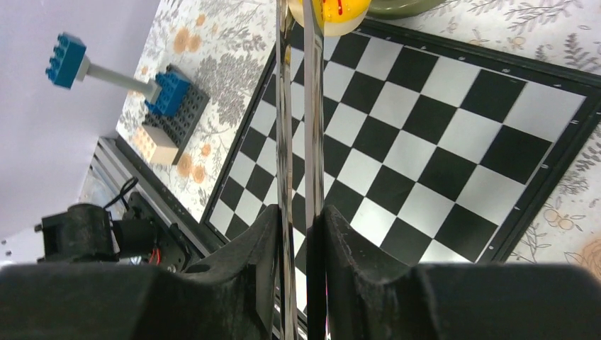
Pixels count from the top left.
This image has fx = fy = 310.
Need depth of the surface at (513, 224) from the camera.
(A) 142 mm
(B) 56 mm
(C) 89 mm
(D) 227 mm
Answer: D
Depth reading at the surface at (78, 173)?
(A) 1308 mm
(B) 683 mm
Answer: B
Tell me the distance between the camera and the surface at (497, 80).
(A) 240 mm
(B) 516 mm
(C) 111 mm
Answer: A
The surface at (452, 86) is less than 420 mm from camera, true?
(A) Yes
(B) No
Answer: A
